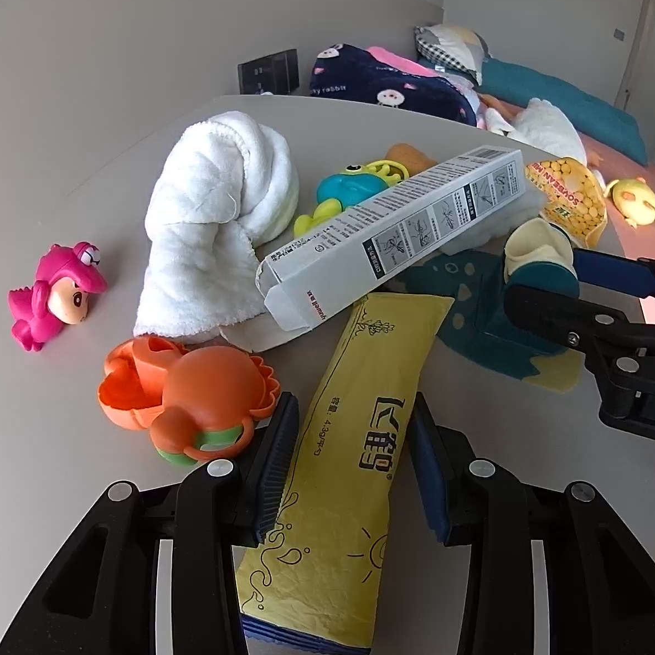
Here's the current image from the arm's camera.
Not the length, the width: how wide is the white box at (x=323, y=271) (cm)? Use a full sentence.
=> The estimated width of the white box at (x=323, y=271) is 3 centimetres.
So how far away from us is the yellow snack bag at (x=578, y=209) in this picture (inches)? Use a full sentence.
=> The distance from the camera to the yellow snack bag at (x=578, y=209) is 8 inches.
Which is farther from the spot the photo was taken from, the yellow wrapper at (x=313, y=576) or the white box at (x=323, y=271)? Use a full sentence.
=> Between the white box at (x=323, y=271) and the yellow wrapper at (x=313, y=576), the one that lies farther from the camera is the white box.
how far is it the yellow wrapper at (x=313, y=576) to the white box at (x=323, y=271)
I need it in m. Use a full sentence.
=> In the real scene, the yellow wrapper at (x=313, y=576) and the white box at (x=323, y=271) are separated by 0.10 metres, point to point.
